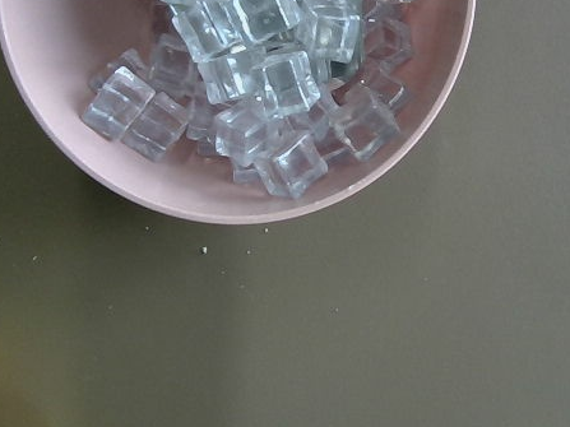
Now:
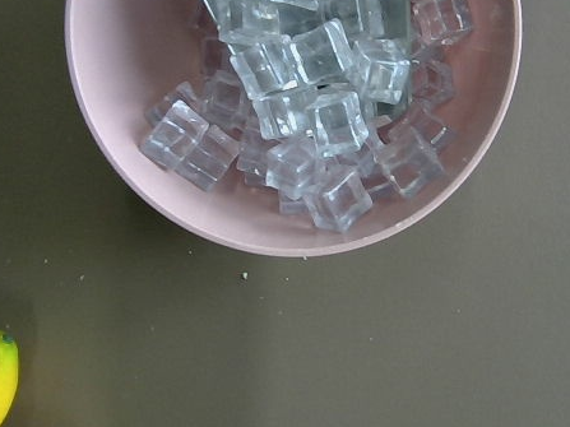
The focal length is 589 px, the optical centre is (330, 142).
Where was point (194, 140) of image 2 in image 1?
[138, 108]
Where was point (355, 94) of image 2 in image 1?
[304, 54]
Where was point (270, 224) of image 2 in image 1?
[223, 194]
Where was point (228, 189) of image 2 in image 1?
[180, 159]
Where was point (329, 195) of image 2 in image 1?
[280, 160]
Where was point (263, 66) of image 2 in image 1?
[206, 27]
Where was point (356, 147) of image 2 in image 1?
[305, 108]
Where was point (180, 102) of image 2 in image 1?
[123, 69]
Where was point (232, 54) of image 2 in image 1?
[175, 14]
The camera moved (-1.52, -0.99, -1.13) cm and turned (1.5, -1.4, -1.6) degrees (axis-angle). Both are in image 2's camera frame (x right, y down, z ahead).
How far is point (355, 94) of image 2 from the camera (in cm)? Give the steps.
Same point in image 1: (304, 54)
Lens distortion: small
With the camera's turn undone = (304, 54) rotated by (-1.5, 1.4, 1.6) degrees = (321, 69)
Disparity in x = 321 - 355 = -34 px
Pixels from centre = 321 - 330 = -9 px
Depth = (focal length * move right - pixels from centre * move ahead) / disparity = (589 * (-1.52) - (-9) * (-1.13)) / (-34) = (-895.28 - 10.17) / (-34) = -905.45 / (-34) = 26.6 cm
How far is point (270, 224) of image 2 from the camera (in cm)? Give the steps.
Same point in image 1: (223, 194)
Lens distortion: small
With the camera's turn undone = (223, 194) rotated by (-1.5, 1.4, 1.6) degrees = (236, 207)
Disparity in x = 236 - 270 = -34 px
Pixels from centre = 236 - 330 = -94 px
Depth = (focal length * move right - pixels from centre * move ahead) / disparity = (589 * (-1.52) - (-94) * (-1.13)) / (-34) = (-895.28 - 106.22) / (-34) = -1001.5 / (-34) = 29.5 cm
